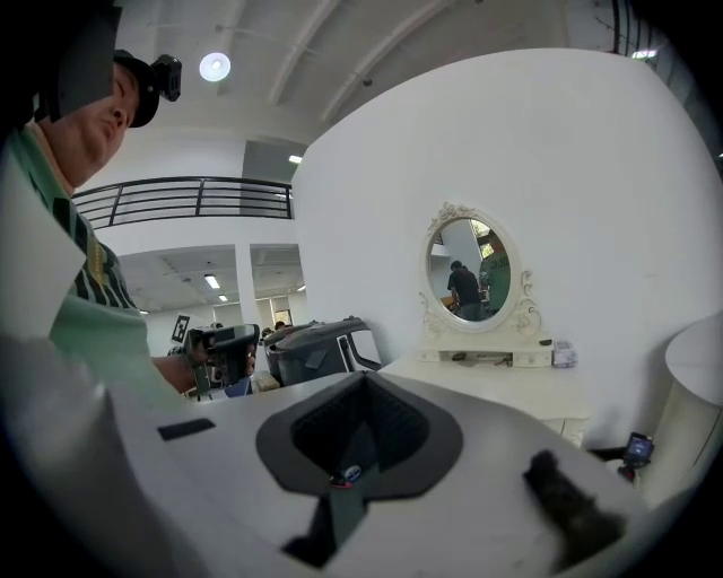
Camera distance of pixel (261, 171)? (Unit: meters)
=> It's 3.18 meters away.
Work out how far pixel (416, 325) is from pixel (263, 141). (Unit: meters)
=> Around 5.23 meters.
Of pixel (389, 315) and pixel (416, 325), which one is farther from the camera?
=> Pixel (389, 315) is deeper.
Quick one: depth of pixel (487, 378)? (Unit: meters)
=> That's 0.59 meters.
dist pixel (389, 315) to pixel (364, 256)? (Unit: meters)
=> My estimate is 0.54 meters.
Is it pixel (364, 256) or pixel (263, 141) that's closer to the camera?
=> Pixel (364, 256) sits closer.
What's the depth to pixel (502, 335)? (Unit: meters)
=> Pixel (502, 335) sits about 0.70 meters away.
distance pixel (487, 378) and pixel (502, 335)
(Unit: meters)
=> Best guess: 0.25 meters.
